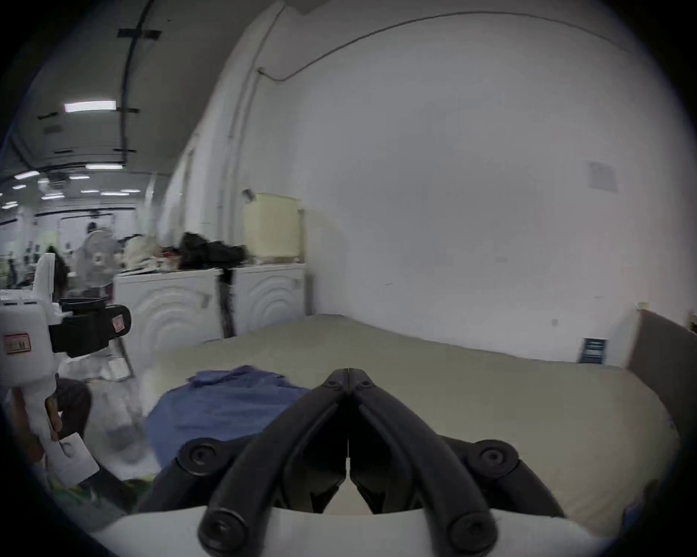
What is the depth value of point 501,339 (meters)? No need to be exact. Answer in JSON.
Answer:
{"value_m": 0.86}
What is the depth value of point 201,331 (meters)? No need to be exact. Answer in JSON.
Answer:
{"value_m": 0.89}
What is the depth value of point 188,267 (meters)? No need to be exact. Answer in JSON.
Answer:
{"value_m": 0.88}
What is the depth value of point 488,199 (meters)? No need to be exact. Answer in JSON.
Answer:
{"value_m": 0.86}
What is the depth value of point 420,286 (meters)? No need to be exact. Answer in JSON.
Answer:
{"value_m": 1.12}
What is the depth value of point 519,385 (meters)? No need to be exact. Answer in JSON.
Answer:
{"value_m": 0.54}
